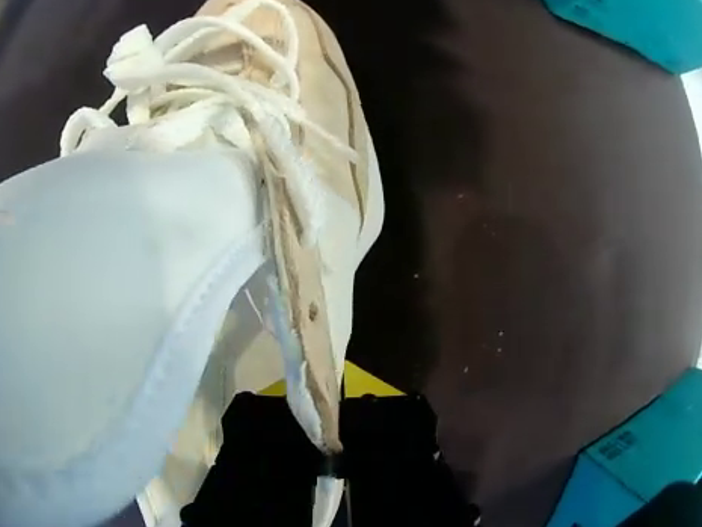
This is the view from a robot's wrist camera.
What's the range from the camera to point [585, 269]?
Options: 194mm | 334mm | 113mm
194mm

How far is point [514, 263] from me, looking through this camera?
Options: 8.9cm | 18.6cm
18.6cm

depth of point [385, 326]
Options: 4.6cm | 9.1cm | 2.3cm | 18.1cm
18.1cm

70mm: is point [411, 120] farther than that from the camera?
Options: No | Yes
Yes

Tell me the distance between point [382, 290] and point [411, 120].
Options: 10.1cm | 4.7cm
10.1cm

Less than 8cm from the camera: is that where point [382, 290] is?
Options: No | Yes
No

